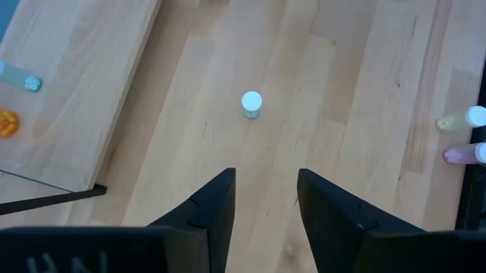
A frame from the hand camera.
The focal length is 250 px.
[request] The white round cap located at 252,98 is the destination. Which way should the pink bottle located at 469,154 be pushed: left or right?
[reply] Left
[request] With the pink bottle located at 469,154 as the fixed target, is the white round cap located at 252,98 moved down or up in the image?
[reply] Down
